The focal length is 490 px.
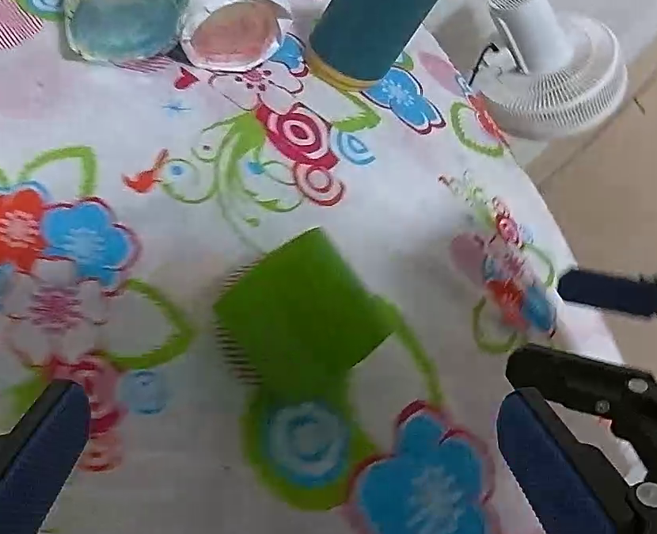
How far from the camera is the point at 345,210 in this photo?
0.844 ft

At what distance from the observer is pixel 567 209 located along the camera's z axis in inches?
48.34

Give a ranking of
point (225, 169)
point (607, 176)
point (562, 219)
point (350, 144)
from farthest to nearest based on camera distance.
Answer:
1. point (562, 219)
2. point (607, 176)
3. point (350, 144)
4. point (225, 169)

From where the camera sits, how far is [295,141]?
10.56 inches

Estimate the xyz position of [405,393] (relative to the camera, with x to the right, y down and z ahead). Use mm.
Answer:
(35, 57, 215)

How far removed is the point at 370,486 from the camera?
0.181m

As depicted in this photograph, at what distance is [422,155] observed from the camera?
32.5 cm

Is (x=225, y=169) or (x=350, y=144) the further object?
(x=350, y=144)

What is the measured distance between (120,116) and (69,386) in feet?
0.532

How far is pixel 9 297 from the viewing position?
0.488ft

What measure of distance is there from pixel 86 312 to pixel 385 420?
130 mm

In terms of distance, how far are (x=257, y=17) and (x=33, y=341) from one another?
0.207m

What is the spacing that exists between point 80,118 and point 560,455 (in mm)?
230

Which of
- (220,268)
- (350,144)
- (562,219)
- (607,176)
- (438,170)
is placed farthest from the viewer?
(562,219)

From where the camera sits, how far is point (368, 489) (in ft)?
0.593

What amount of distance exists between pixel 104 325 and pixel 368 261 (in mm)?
133

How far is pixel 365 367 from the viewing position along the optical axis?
0.212 m

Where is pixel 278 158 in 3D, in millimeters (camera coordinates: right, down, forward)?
(-27, -58, 255)

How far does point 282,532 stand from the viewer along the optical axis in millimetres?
156

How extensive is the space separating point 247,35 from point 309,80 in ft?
0.207

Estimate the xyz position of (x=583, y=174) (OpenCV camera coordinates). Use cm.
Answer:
(69.6, -24.0, 117.4)

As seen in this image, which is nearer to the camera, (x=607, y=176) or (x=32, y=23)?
(x=32, y=23)

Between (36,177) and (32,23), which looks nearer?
(36,177)
